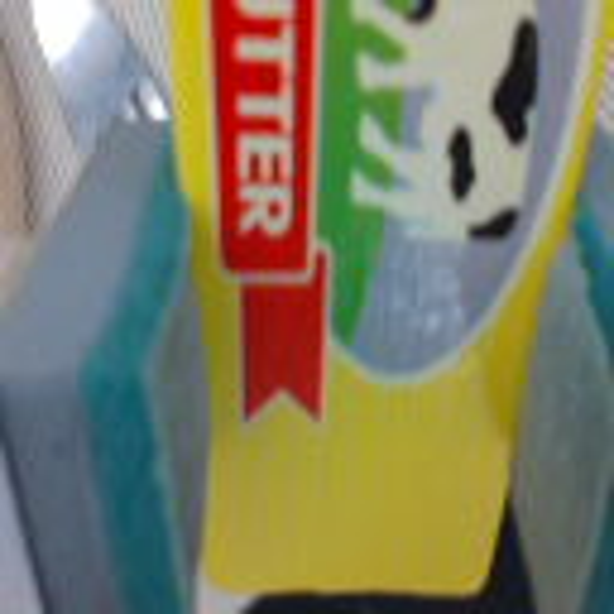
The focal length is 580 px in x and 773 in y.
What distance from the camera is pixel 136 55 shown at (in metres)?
0.16

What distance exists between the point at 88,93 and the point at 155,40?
2.2 cm

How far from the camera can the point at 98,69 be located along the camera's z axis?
16.1cm

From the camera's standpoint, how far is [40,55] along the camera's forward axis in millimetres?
161

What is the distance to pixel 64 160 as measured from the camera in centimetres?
16.7

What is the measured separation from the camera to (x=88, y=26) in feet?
0.52

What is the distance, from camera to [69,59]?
16.1 cm

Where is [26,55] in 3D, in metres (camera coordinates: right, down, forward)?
(-0.077, -0.053, 0.162)

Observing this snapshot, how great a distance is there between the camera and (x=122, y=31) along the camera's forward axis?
0.16 meters

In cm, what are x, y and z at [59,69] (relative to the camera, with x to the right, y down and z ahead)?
(-6.7, -5.0, 16.0)

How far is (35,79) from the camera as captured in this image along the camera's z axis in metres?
0.16

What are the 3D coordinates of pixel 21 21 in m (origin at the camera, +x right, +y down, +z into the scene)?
(-0.077, -0.059, 0.159)

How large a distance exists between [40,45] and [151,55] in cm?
3.0

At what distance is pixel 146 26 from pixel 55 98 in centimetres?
3.0

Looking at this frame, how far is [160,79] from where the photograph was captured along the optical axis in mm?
160
